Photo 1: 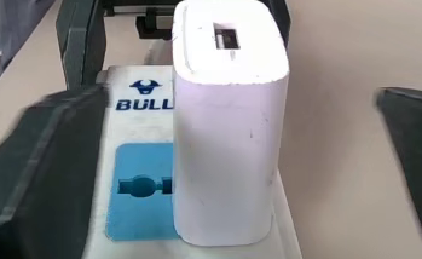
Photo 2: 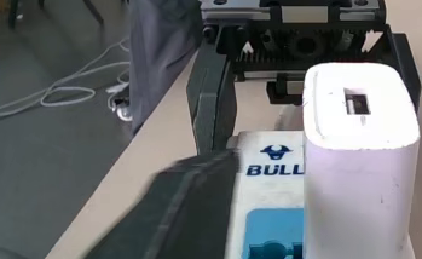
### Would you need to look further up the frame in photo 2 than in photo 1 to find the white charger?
No.

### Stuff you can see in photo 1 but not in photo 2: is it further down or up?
Down.

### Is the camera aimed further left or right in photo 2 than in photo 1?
Left.

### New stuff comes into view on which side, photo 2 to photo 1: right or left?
Right.

